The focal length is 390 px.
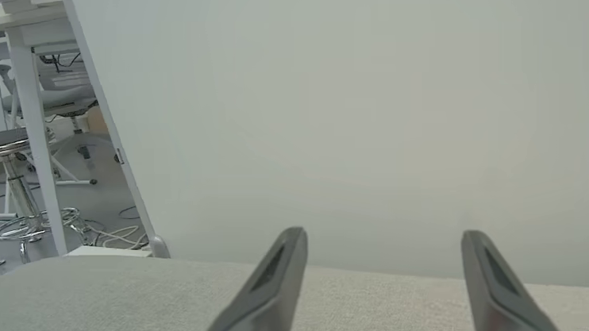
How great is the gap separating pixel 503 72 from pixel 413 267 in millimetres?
364

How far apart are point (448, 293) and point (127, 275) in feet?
1.410

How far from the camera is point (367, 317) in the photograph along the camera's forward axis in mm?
381

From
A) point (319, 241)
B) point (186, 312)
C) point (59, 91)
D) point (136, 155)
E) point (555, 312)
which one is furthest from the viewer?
point (59, 91)

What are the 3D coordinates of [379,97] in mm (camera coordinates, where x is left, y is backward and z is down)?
(-131, -597, -105)

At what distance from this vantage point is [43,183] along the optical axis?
133.3 centimetres

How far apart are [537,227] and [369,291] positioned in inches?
12.22

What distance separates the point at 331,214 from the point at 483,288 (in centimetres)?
64.2

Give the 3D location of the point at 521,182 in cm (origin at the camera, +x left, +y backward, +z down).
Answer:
(-33.6, -53.1, 2.4)

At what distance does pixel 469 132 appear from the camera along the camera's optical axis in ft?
1.791

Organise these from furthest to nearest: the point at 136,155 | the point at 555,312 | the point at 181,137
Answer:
1. the point at 136,155
2. the point at 181,137
3. the point at 555,312

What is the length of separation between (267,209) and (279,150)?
134 mm

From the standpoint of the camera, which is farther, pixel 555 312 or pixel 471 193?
pixel 471 193

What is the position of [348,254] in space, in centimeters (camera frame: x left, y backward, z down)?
(-10.2, -72.9, 17.1)

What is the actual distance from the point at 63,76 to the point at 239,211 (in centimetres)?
208.6

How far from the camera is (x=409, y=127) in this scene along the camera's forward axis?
58.9 cm

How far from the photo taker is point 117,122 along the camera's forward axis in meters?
0.899

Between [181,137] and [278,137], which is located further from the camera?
[181,137]

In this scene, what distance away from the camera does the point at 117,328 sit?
44.3 cm

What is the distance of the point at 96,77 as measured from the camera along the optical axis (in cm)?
87.7

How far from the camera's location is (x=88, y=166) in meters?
2.943

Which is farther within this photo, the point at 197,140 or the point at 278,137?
the point at 197,140

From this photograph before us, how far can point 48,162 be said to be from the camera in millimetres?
1318
